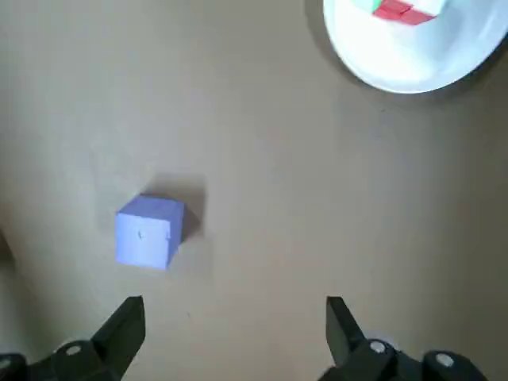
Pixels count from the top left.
Since the white plate at (395,57) won't move, the purple block at (148,224) must go to the right in the image to meet it.
Sliding the white plate at (395,57) over to the purple block at (148,224) would move it in the image in this vertical direction: down.
